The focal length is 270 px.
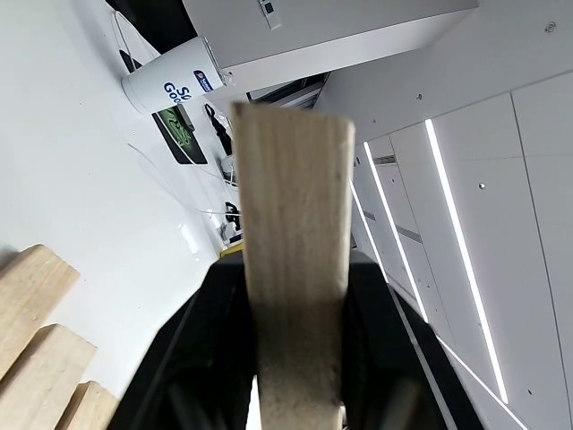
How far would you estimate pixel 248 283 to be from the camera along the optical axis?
0.07m

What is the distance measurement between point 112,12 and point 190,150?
12.40 inches

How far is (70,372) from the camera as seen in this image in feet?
0.56

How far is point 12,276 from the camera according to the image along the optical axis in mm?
161

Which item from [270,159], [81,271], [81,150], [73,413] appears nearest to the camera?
[270,159]

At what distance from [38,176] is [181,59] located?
34.9 cm

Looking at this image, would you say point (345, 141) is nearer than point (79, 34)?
Yes

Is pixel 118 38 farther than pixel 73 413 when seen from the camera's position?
Yes

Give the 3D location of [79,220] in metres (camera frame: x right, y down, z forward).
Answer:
(-0.201, -0.013, 0.257)

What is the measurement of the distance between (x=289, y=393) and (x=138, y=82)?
580mm

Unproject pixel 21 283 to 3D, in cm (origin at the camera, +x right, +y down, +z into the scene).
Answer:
(-16.6, 3.0, 16.4)

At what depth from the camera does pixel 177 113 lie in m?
0.76

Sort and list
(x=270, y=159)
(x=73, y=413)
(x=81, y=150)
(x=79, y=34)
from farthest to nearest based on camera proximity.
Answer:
(x=79, y=34)
(x=81, y=150)
(x=73, y=413)
(x=270, y=159)

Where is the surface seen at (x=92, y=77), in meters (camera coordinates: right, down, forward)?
(-0.288, -0.226, 0.390)

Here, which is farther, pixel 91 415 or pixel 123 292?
pixel 123 292

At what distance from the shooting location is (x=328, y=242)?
0.06 meters

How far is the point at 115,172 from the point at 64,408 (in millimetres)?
277

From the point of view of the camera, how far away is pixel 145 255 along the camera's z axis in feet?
1.10

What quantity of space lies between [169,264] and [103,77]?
316mm

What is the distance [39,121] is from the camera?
0.26 meters

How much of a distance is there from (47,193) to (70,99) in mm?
158

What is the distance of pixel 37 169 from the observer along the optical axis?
0.764ft

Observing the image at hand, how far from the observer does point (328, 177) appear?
60mm
